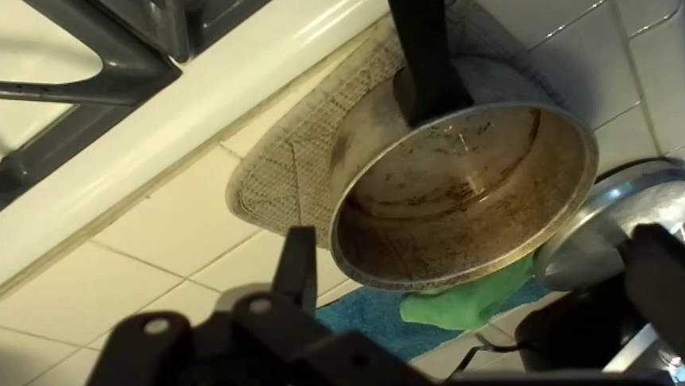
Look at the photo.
Question: Could you check if the potholder at (x=290, y=174) is closer to the camera than 20 centimetres? Return a boolean.
Answer: False

Question: Would you say the counter at (x=164, y=224) lies more than 80 centimetres from where the camera is? Return a boolean.
Answer: False

Question: What's the distance to the surface at (x=470, y=91) from the camera position?
Answer: 28.4 centimetres

Question: Estimate, in the real 3D scene, the distance from the counter at (x=164, y=224) to the potholder at (x=290, y=174).
Answer: 9.2 centimetres

